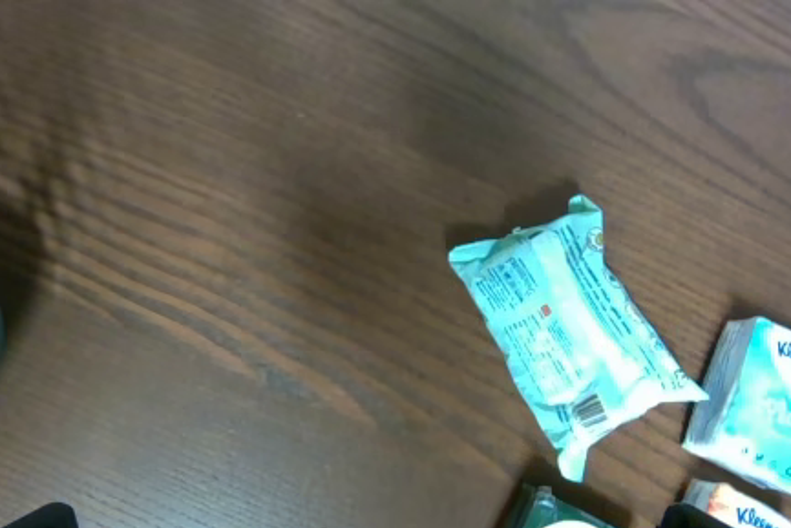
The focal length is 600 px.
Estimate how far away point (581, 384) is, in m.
0.274
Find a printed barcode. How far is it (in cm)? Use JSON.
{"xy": [587, 410], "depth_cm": 27.3}
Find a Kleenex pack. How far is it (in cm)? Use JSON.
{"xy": [773, 373], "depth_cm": 28.6}
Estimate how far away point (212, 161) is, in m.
0.305
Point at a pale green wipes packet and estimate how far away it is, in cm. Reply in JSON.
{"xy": [596, 371], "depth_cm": 27.2}
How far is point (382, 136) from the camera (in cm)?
31.6
